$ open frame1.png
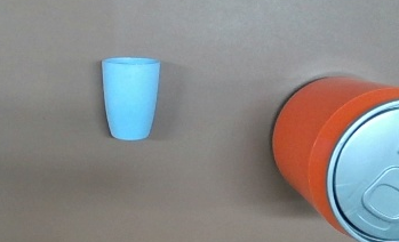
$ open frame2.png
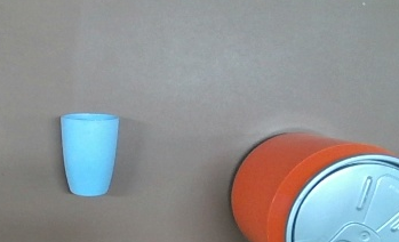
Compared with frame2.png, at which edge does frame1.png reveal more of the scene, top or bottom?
bottom
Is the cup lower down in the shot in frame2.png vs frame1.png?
yes
